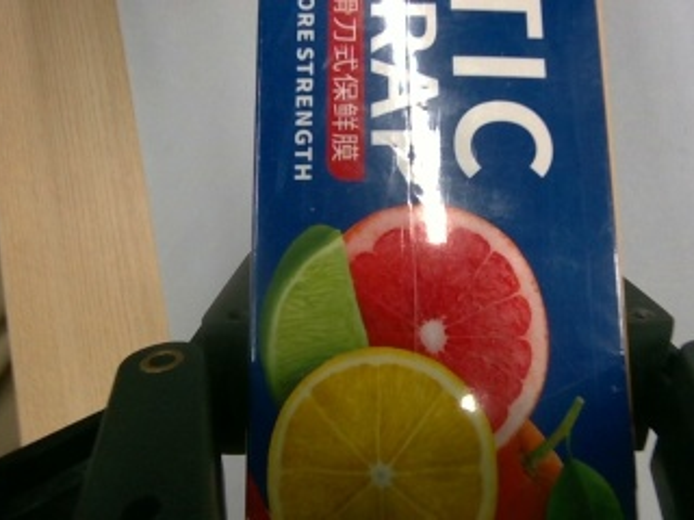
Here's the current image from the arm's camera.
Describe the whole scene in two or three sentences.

A blue box printed with pictures of citrus fruit and white lettering sits between the dark jaws of a gripper. Behind it is a pale, plain surface, with a strip of light wood-look material along the left side.

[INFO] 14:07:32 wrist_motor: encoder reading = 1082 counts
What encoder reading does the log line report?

The log line reports an encoder reading of 1082 counts.

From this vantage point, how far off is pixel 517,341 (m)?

It's roughly 0.07 meters from the lens.

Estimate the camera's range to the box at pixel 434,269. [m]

Around 0.07 meters.

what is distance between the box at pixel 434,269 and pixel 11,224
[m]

Close to 0.20 meters.

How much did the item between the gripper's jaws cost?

I can't tell its price from the photo.

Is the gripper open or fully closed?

Open, around a box

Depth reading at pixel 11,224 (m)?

Looks like 0.20 meters.

